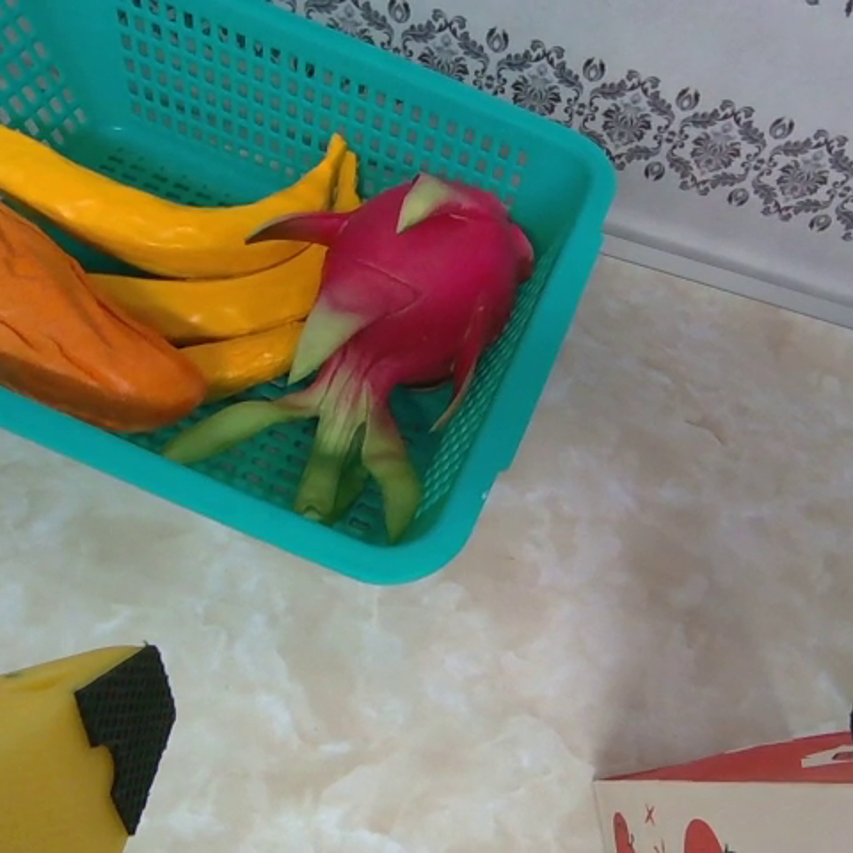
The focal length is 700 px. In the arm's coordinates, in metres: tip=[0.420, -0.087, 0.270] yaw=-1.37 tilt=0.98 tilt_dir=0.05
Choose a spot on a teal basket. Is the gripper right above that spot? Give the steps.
Teal basket: pixel (205, 102)
Spot straight below the gripper: (383, 778)
Gap right in the image ~ -0.143 m
Gap up in the image ~ 0.360 m
Image right, in the arm's axes = (cos(yaw), sin(yaw)) = (cos(-1.37), sin(-1.37)) = (0.199, -0.980)
Image up, in the arm's axes = (-sin(yaw), cos(yaw)) = (0.980, 0.199)
Move = gap right * image right + gap up * image up = -0.143 * (0.199, -0.980) + 0.360 * (0.980, 0.199) = (0.324, 0.212) m
New position = tip + move = (0.420, -0.087) + (0.324, 0.212) = (0.744, 0.125) m
Length of the move = sqrt(0.324**2 + 0.212**2) = 0.387 m
Lined up (within 0.02 m)? 0.387 >= 0.02, so no
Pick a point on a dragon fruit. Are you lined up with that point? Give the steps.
Dragon fruit: pixel (425, 267)
Spot straight below the gripper: (383, 778)
Gap right in the image ~ -0.007 m (as if seen from straight overhead; perspective puts the point's pixel right of the landing spot)
Gap up in the image ~ 0.207 m
Image right, in the arm's axes = (cos(yaw), sin(yaw)) = (cos(-1.37), sin(-1.37)) = (0.199, -0.980)
Image up, in the arm's axes = (-sin(yaw), cos(yaw)) = (0.980, 0.199)
Move = gap right * image right + gap up * image up = -0.007 * (0.199, -0.980) + 0.207 * (0.980, 0.199) = (0.201, 0.048) m
New position = tip + move = (0.420, -0.087) + (0.201, 0.048) = (0.621, -0.039) m
Length of the move = sqrt(0.201**2 + 0.048**2) = 0.207 m
Lined up (within 0.02 m)? 0.207 >= 0.02, so no
